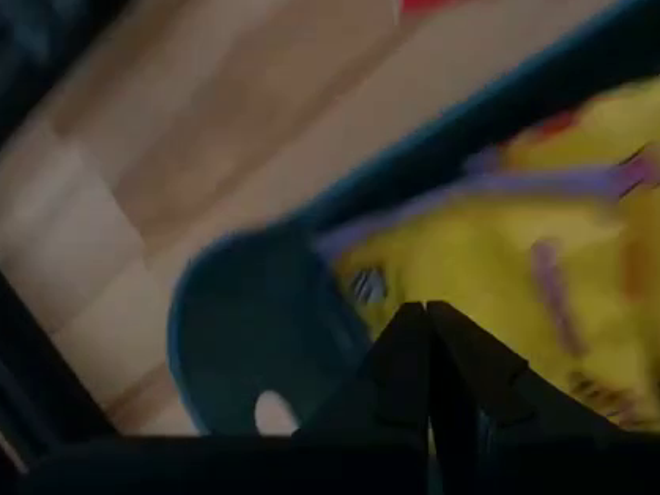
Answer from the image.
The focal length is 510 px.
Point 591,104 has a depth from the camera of 4 in.
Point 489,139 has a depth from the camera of 5 in.
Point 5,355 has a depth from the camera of 7 in.
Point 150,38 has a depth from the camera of 6 in.
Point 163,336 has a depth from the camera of 7 in.
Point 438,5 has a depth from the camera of 5 in.
